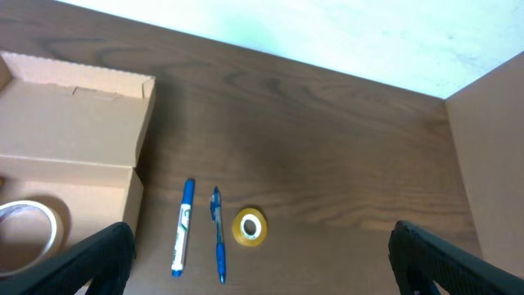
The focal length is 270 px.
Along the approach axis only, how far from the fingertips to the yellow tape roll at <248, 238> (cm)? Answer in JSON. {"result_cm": 24.4}
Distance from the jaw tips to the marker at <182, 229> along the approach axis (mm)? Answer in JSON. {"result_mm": 237}
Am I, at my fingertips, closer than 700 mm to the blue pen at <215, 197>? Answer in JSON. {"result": true}
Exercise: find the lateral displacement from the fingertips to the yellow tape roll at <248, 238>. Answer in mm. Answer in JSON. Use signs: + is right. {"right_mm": -19}
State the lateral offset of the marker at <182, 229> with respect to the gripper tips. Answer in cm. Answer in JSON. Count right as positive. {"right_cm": -11.7}
